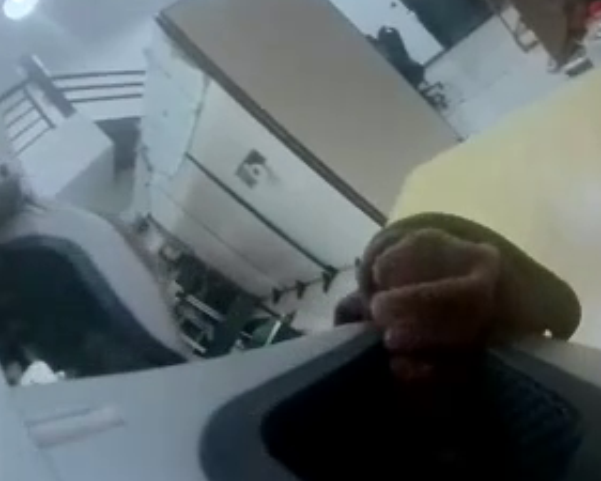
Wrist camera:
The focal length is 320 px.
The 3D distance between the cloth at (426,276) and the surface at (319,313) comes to 243cm.
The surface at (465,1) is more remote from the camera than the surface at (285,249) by 78cm.
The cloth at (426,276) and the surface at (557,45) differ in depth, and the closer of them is the cloth at (426,276).
